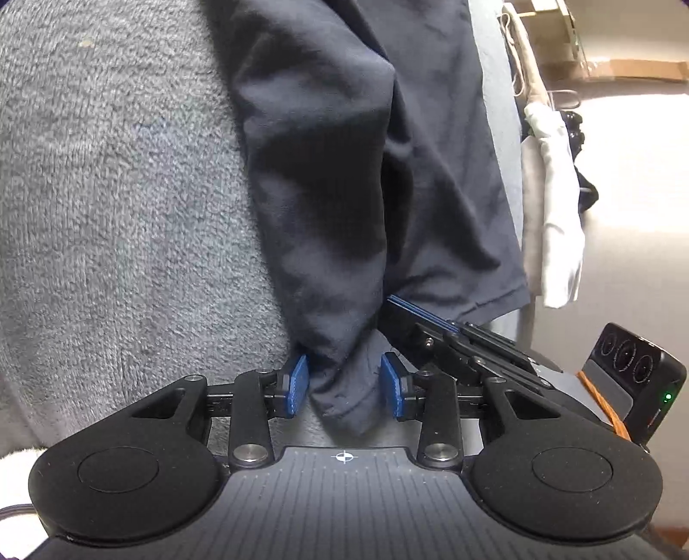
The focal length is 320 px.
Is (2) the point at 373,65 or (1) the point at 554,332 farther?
(1) the point at 554,332

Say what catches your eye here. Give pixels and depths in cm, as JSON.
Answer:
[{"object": "grey fleecy blanket", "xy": [120, 206], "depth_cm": 8.6}, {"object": "pale cloth", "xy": [555, 206], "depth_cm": 37.5}]

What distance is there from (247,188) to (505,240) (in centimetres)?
22.6

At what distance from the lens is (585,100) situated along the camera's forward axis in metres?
0.998

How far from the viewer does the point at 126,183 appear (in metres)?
0.086

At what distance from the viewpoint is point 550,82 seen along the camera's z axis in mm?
1007

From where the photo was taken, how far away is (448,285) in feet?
0.742

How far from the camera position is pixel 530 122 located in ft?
1.249

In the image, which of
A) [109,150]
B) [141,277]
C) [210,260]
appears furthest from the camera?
[210,260]

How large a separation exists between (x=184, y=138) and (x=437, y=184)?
0.462ft

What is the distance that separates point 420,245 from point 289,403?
0.134m

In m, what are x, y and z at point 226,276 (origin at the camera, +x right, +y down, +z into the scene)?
(-0.049, -0.005, 0.127)

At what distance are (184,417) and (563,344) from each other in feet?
5.753

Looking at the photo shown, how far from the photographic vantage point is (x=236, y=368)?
0.459 ft

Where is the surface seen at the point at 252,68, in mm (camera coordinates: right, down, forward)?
(-36, -82, 97)

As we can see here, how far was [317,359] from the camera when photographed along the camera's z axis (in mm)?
156

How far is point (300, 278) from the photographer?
0.136m

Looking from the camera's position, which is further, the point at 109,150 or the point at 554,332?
the point at 554,332
